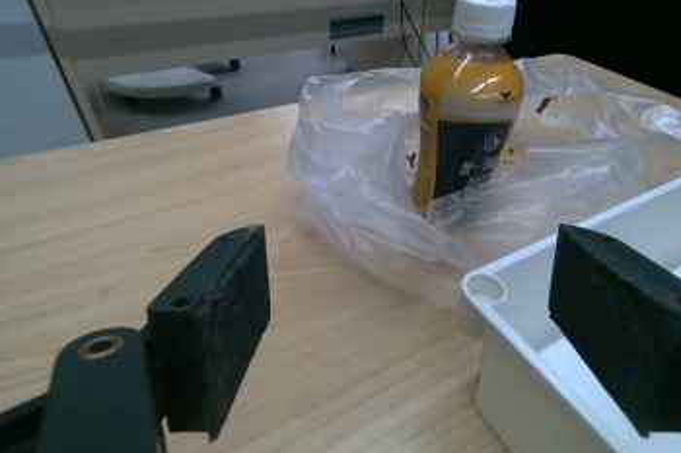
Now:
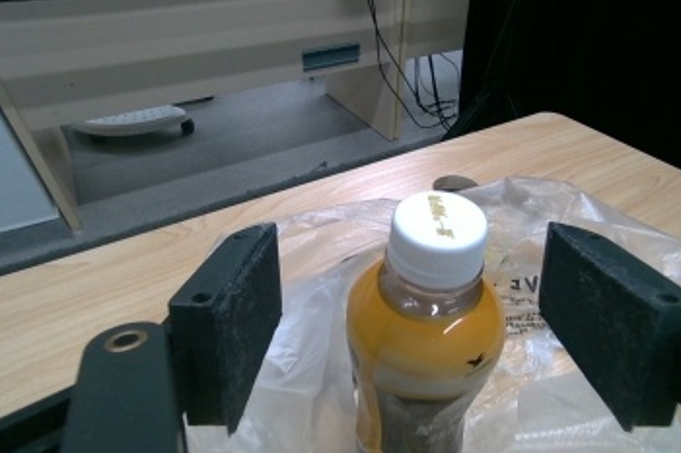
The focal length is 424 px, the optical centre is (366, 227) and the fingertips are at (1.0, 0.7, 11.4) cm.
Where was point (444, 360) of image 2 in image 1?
[486, 90]
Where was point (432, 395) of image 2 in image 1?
[477, 119]
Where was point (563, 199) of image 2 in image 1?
[567, 79]
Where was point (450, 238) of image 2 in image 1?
[493, 2]
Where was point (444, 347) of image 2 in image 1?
[486, 82]
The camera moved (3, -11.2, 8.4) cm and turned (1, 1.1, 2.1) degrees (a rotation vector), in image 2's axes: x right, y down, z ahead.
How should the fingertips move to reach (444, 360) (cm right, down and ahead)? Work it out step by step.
Match in image 1: (486, 90)
Lens distortion: small
Without the rotation = (486, 90) rotated by (-1, -1.1, -2.1) degrees = (472, 95)
Disparity in y = 95 - 360 = -265 px
Pixels from centre = 95 - 227 = -132 px
Depth = (focal length * move down - pixels from centre * move ahead) / disparity = (424 * (-11.2) - (-132) * 8.4) / (-265) = (-4748.8 - (-1108.8)) / (-265) = -3640 / (-265) = 13.7 cm
Right of the camera = (x - centre x) * depth / focal length = (444 - 366) * 13.7 / 424 = 2.5 cm
Down from the camera = (y - centre y) * depth / focal length = (360 - 227) * 13.7 / 424 = 4.3 cm
From the fingertips = (right, down, depth) - fingertips = (2.5, 4.3, 13.7) - (1.0, 0.7, 11.4) = (1.5, 3.6, 2.3) cm
Would the fingertips close on that exact spot? no
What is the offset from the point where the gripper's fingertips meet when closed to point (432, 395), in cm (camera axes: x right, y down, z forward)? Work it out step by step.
Match in image 1: (477, 119)
Lens distortion: small
Without the rotation = (477, 119) rotated by (-1, -1.1, -2.1) degrees = (464, 124)
Disparity in y = 124 - 395 = -271 px
Pixels from centre = 124 - 227 = -103 px
Depth = (focal length * move down - pixels from centre * move ahead) / disparity = (424 * (-11.2) - (-103) * 8.4) / (-271) = (-4748.8 - (-865.2)) / (-271) = -3883.6 / (-271) = 14.3 cm
Right of the camera = (x - centre x) * depth / focal length = (432 - 366) * 14.3 / 424 = 2.2 cm
Down from the camera = (y - centre y) * depth / focal length = (395 - 227) * 14.3 / 424 = 5.7 cm
From the fingertips = (right, down, depth) - fingertips = (2.2, 5.7, 14.3) - (1.0, 0.7, 11.4) = (1.2, 5.0, 2.9) cm
Would the fingertips close on that exact spot? no
